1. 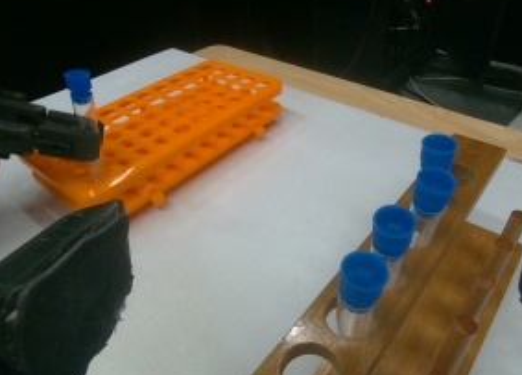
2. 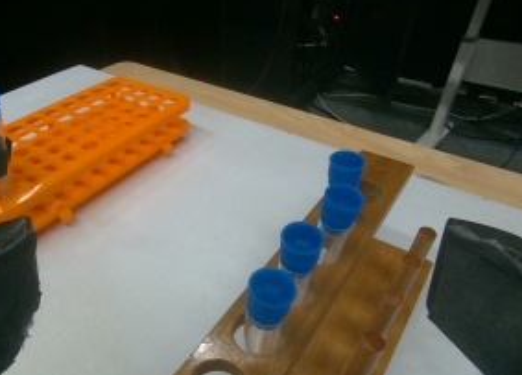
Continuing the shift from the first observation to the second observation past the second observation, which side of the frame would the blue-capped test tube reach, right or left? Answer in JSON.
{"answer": "left"}
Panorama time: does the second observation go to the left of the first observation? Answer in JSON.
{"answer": "no"}
